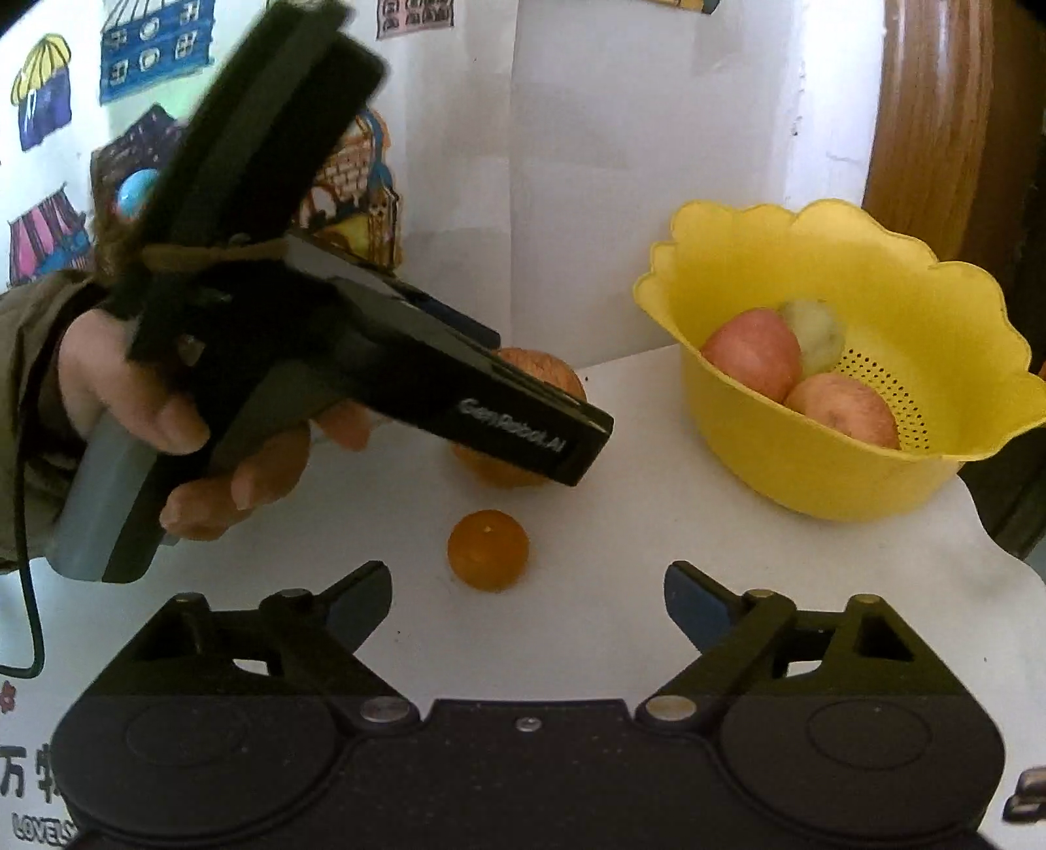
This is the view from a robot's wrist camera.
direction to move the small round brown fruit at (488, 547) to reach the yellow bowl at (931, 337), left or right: right
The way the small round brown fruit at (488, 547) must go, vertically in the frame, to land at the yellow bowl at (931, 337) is up.
